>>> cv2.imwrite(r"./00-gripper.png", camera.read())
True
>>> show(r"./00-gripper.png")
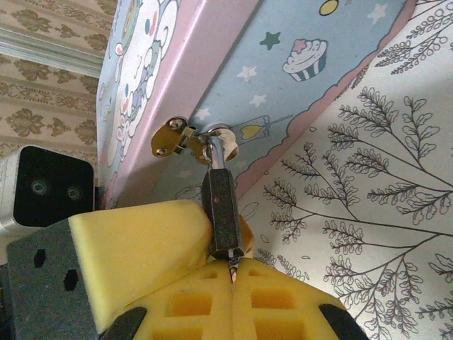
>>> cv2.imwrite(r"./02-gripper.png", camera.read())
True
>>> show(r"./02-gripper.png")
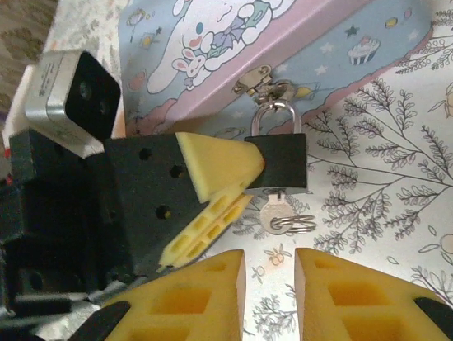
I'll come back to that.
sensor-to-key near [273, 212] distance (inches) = 6.0
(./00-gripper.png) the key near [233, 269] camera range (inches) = 3.3
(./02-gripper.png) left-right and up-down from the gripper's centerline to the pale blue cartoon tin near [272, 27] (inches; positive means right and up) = +0.1, +2.3
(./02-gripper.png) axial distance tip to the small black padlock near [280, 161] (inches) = 2.6
